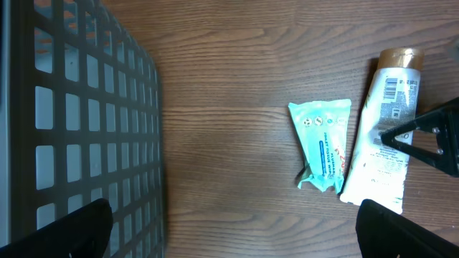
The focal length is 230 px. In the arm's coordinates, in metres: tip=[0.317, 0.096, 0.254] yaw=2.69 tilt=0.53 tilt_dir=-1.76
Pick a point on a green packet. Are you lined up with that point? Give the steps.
Green packet: at (319, 117)
Where the gripper would land: (255, 162)
Error right in the picture ≈ 0.090 m
Error up in the picture ≈ 0.066 m
Picture right, in the arm's axes = (cos(yaw), sin(yaw)) = (cos(2.69), sin(2.69)) = (-0.900, 0.436)
Picture up, in the arm's axes = (-sin(yaw), cos(yaw)) = (-0.436, -0.900)
Move = error right × picture right + error up × picture up = 0.090 × (-0.900, 0.436) + 0.066 × (-0.436, -0.900) = (-0.110, -0.020) m
New position = tip + move = (0.317, 0.096) + (-0.110, -0.020) = (0.207, 0.076) m
Length of the move = √((-0.110)² + (-0.020)²) = 0.112 m
Lined up (within 0.02 m)? 0.112 ≥ 0.02, so no
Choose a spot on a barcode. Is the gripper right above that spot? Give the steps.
Barcode: at (391, 81)
Where the gripper would land: (255, 162)
Error right in the picture ≈ 0.174 m
Error up in the picture ≈ 0.109 m
Picture right, in the arm's axes = (cos(yaw), sin(yaw)) = (cos(2.69), sin(2.69)) = (-0.900, 0.436)
Picture up, in the arm's axes = (-sin(yaw), cos(yaw)) = (-0.436, -0.900)
Move = error right × picture right + error up × picture up = 0.174 × (-0.900, 0.436) + 0.109 × (-0.436, -0.900) = (-0.204, -0.022) m
New position = tip + move = (0.317, 0.096) + (-0.204, -0.022) = (0.113, 0.074) m
Length of the move = √((-0.204)² + (-0.022)²) = 0.205 m
Lined up (within 0.02 m)? 0.205 ≥ 0.02, so no
